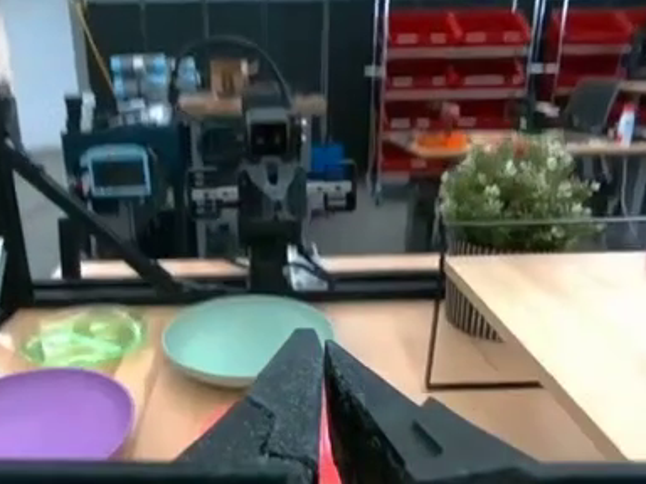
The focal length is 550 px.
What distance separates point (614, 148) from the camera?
3.11 meters

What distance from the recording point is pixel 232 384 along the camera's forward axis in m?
0.54

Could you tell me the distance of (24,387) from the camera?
0.51 meters

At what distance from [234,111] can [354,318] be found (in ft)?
6.71

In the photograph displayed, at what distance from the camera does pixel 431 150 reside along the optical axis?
3.19m

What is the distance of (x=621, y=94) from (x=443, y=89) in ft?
3.88

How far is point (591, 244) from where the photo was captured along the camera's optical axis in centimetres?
62.0

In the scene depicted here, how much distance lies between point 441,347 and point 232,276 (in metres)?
0.32

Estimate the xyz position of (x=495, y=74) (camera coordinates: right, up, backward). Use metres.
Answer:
(1.320, 1.301, -4.453)

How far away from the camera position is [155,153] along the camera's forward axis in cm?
269.2

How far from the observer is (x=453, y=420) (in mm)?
70

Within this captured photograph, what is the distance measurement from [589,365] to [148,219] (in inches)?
105.06

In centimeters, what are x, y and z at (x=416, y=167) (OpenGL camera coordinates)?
(58.7, 48.2, -364.8)

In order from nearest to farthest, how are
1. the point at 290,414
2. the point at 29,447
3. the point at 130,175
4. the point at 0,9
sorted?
the point at 290,414 → the point at 29,447 → the point at 130,175 → the point at 0,9

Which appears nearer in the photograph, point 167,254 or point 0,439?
point 0,439

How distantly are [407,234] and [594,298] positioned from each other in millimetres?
2840

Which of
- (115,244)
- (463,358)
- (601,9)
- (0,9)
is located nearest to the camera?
(463,358)

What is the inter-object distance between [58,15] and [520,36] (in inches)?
139.26

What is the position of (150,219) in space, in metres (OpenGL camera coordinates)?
(-0.911, 0.118, -2.790)

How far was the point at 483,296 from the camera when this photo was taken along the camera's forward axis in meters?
0.43

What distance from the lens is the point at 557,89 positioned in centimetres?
458.0

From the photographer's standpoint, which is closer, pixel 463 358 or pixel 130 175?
pixel 463 358

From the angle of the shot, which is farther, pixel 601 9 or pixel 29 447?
pixel 601 9
